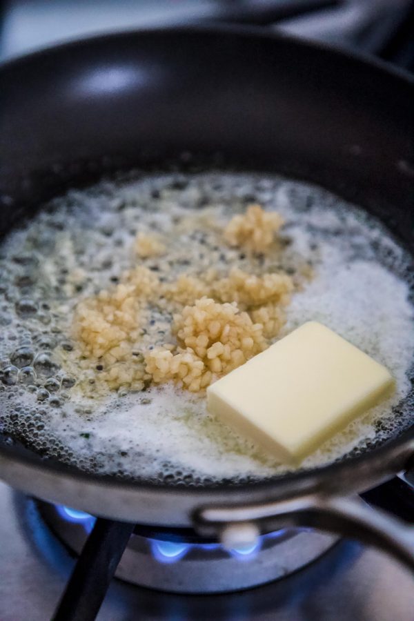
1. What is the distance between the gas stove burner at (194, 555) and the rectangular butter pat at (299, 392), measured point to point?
7 centimeters
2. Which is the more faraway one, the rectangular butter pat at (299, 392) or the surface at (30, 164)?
The surface at (30, 164)
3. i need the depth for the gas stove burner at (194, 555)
36 centimeters
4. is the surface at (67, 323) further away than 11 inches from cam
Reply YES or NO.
YES
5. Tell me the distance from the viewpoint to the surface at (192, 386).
37 centimeters
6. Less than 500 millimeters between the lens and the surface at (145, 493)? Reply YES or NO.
YES
